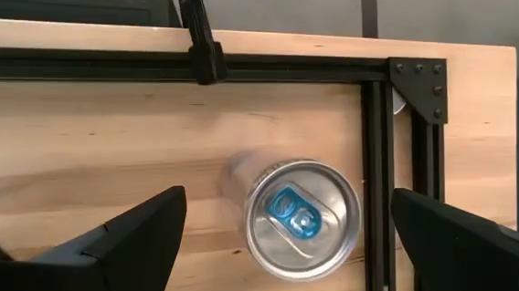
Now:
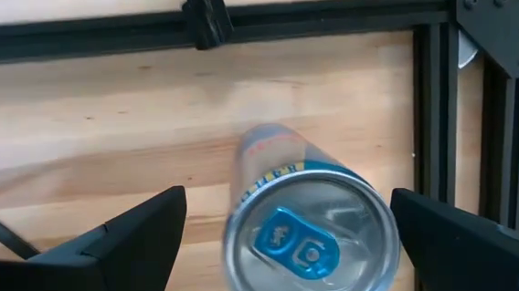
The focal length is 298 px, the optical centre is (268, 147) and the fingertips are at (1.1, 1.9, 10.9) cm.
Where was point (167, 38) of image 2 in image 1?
[173, 73]
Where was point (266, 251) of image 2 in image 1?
[275, 215]
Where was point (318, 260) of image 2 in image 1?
[308, 225]
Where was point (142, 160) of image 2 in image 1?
[136, 174]
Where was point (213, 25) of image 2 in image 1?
[214, 66]
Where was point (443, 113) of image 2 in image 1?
[383, 148]
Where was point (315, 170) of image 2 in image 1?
[310, 161]
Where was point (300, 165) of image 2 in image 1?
[299, 158]
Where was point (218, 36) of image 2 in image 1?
[217, 75]
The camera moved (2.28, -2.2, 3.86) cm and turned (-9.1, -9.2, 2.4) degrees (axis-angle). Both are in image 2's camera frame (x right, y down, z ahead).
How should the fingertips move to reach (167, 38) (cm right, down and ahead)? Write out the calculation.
Match in image 1: (173, 73)
Lens distortion: small
Without the rotation = (173, 73) rotated by (9.1, 9.2, -2.4) degrees = (216, 27)
Shift in x = 216 - 167 = 49 px
Pixels from centre = 216 - 268 = -52 px
Depth = (focal length × move right - pixels from centre × move ahead) / shift = (298 × 2.28 - (-52) × 3.86) / 49 = (679.44 - (-200.72)) / 49 = 880.16 / 49 = 18.0 cm
Right of the camera = (x - centre x) × depth / focal length = (167 - 268) × 18.0 / 298 = -6.1 cm
Down from the camera = (y - centre y) × depth / focal length = (38 - 147) × 18.0 / 298 = -6.6 cm
From the fingertips = (right, down, depth) - fingertips = (-6.1, -6.6, 18.0) - (1.1, 1.9, 10.9) = (-7.2, -8.5, 7.1) cm
Between the fingers? no
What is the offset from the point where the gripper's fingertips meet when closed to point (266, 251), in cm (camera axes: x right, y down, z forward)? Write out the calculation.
Match in image 1: (275, 215)
Lens distortion: small
Without the rotation = (275, 215) rotated by (9.1, 9.2, -2.4) degrees = (325, 166)
Shift in y = 166 - 251 = -85 px
Pixels from centre = 166 - 147 = 19 px
Depth = (focal length × move down - pixels from centre × move ahead) / shift = (298 × (-2.2) - 19 × 3.86) / (-85) = (-655.6 - 73.34) / (-85) = -728.94 / (-85) = 8.6 cm
Right of the camera = (x - centre x) × depth / focal length = (266 - 268) × 8.6 / 298 = -0.1 cm
Down from the camera = (y - centre y) × depth / focal length = (251 - 147) × 8.6 / 298 = 3.0 cm
From the fingertips = (right, down, depth) - fingertips = (-0.1, 3.0, 8.6) - (1.1, 1.9, 10.9) = (-1.2, 1.1, -2.3) cm
Between the fingers? maybe
